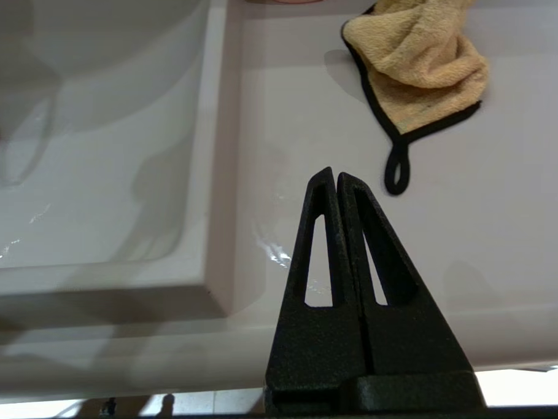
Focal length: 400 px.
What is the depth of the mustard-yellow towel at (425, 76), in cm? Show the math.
Real span ≈ 10.2 cm
Edges: (365, 94), (485, 59)
Span in the image = sqrt((485 - 365)^2 + (94 - 59)^2) = 125 px
Distance = focal length * real span / span in the image = 400 * 10.2 / 125 = 32.6 cm
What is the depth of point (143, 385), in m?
0.245
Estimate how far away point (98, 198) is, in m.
0.331
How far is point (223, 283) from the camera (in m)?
0.244
